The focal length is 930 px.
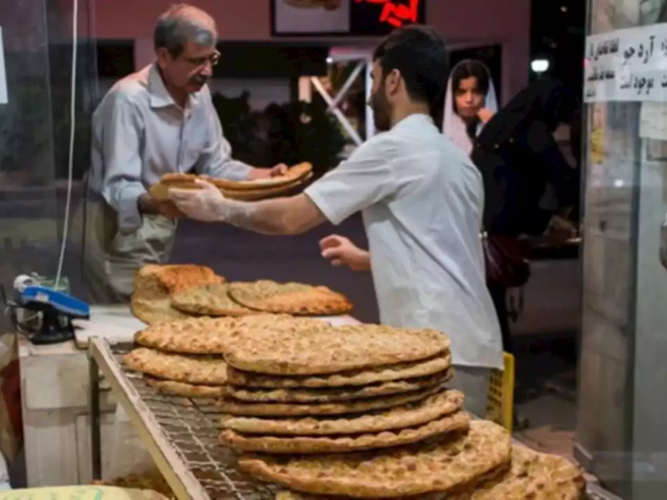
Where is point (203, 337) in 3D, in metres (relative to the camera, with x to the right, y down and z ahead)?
(-0.21, 0.14, 1.47)

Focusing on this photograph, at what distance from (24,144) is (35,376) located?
152 cm

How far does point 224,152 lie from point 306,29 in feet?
13.6

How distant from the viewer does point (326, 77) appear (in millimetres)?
7738

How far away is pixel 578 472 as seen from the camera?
3.69 ft

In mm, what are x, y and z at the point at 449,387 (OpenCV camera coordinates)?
(234, 278, 1890)

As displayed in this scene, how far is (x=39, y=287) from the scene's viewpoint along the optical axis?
1.88 metres

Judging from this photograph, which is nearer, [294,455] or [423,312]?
[294,455]

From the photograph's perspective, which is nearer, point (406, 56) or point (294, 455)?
point (294, 455)

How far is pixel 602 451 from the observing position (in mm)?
3082

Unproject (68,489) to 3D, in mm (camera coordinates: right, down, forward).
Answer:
(-417, 378, 1463)

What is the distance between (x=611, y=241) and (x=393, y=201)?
4.33 ft

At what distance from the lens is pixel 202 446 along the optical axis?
1.20 meters

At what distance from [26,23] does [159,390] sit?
6.96ft

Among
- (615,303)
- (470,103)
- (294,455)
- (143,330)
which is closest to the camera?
(294,455)

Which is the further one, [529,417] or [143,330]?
[529,417]

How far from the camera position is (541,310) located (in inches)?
228

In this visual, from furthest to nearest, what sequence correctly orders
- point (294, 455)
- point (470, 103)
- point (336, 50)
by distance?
point (336, 50) → point (470, 103) → point (294, 455)

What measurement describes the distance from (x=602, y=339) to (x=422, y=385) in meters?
2.04

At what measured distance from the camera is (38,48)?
3.18 m

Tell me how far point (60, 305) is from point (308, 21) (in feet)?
16.9

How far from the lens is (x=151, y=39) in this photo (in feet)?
21.7

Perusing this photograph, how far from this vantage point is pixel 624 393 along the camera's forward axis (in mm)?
2942
